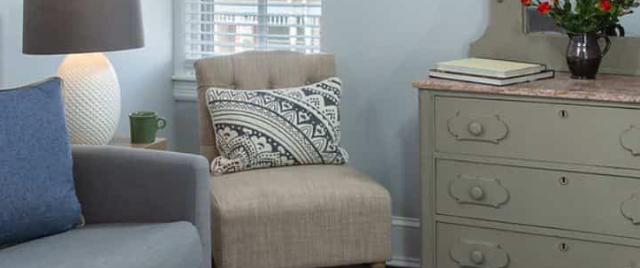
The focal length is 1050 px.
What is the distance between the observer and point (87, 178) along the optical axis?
2778 millimetres

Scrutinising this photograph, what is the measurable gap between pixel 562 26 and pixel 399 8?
2.38ft

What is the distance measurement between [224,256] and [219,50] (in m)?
1.48

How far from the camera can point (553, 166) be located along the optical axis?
3173mm

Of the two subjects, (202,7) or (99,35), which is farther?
(202,7)

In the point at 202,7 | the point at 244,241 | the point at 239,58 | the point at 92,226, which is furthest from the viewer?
the point at 202,7

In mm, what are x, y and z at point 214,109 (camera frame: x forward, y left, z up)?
(3570, 361, 85)

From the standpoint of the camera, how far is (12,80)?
136 inches

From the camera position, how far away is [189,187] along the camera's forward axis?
2694mm

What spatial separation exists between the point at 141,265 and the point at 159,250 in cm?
10

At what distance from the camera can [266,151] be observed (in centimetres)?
355

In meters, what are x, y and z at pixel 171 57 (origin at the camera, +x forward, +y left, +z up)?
(4.46, 0.63, 0.33)

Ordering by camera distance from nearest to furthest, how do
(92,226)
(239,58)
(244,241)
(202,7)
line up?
(92,226)
(244,241)
(239,58)
(202,7)

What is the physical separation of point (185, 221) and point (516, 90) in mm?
1114

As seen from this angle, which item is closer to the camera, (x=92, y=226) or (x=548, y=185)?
(x=92, y=226)

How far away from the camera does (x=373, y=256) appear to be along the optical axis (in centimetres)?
329

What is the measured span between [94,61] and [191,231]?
89cm

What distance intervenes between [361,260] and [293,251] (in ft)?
0.72

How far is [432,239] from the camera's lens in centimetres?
341

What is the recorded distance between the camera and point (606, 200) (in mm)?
3105

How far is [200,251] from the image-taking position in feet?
8.91

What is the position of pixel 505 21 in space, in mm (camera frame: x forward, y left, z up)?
(3700, -643, 392)

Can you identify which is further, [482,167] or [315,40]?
[315,40]
